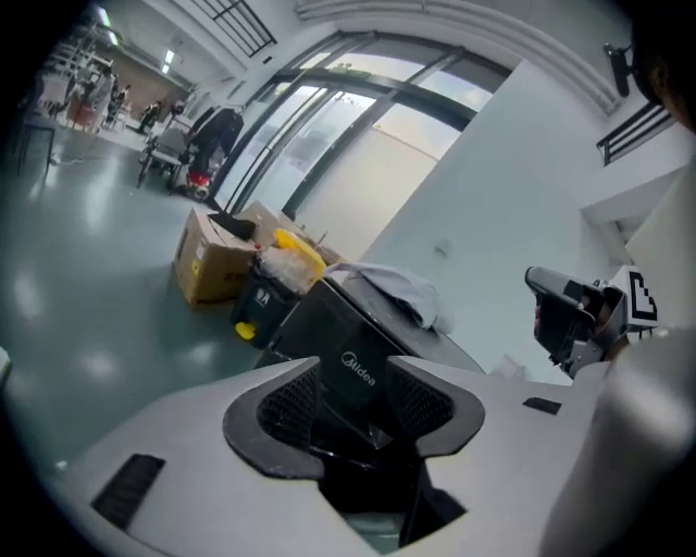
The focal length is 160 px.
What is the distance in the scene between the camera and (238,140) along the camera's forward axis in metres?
1.766

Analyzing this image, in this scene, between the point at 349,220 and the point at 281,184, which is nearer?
the point at 349,220

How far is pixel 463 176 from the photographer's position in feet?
2.934

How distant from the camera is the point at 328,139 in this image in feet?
4.776

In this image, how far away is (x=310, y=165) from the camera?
4.963ft

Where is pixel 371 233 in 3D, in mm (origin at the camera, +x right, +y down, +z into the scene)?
(165, -372, 1396)

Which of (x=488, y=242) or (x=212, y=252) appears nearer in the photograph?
(x=212, y=252)

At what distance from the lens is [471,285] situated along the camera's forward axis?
92.7 centimetres

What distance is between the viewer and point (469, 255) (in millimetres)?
920

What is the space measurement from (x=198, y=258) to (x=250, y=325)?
1.674 ft

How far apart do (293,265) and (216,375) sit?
2.239 ft

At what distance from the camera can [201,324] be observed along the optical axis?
738 millimetres

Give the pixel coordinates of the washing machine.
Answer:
[326,316]

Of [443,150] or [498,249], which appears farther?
[443,150]

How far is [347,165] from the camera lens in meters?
1.451

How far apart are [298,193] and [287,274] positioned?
1.115 metres

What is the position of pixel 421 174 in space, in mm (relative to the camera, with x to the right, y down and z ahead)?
(609, -900, 1266)

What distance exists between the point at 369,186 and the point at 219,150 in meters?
2.048
